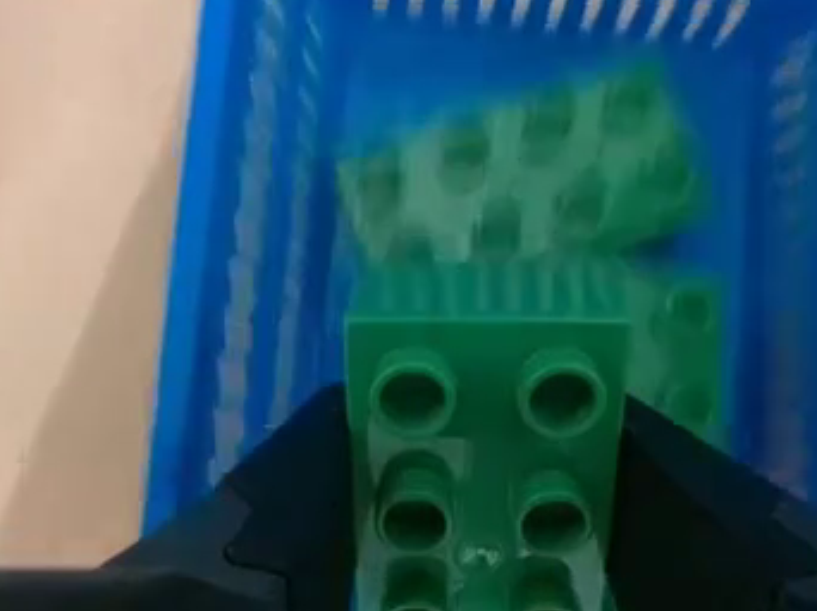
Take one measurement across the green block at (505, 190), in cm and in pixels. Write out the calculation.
Physical size ≈ 6.3 cm
Edge pixels: (356, 235), (683, 138)
Apparent size = sqrt((683 - 356)^2 + (235 - 138)^2) = 341 px
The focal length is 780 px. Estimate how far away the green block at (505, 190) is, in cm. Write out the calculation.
Depth = focal length * physical size / apparent size = 780 * 6.3 / 341 = 14.4 cm
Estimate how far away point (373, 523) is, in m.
0.09
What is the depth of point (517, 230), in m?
0.14
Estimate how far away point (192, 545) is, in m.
0.06
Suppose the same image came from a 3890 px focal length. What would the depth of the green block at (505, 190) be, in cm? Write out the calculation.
Depth = focal length * physical size / apparent size = 3890 * 6.3 / 341 = 71.9 cm
